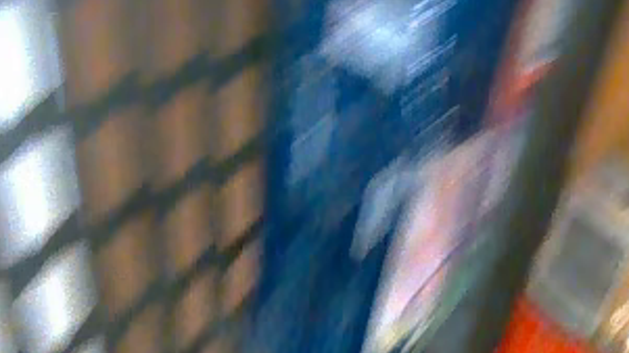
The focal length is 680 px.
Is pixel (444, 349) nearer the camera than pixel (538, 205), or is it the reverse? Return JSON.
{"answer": "pixel (538, 205)"}
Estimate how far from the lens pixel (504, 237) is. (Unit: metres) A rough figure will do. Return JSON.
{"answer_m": 0.25}
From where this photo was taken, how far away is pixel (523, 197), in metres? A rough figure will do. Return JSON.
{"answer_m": 0.24}
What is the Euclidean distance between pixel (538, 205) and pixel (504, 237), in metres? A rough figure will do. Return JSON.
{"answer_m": 0.02}
